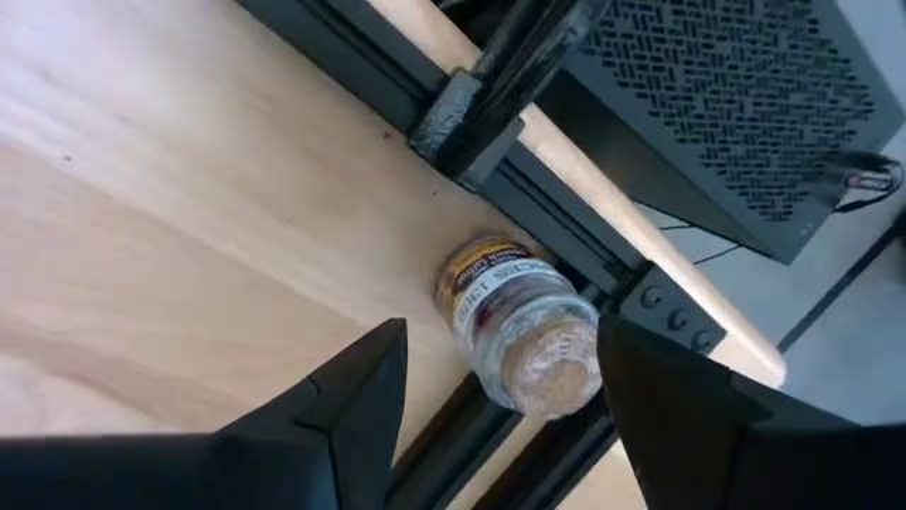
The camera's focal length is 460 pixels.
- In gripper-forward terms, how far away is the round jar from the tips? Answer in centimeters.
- 1.7 centimetres
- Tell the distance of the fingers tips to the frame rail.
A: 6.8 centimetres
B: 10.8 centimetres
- A
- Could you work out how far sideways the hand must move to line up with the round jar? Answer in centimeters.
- 1.0 centimetres to the right
